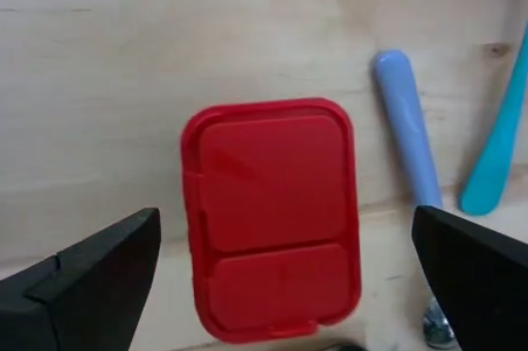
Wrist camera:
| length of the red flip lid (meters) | 0.066 |
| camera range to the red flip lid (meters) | 0.101 |
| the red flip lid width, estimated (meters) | 0.047 |
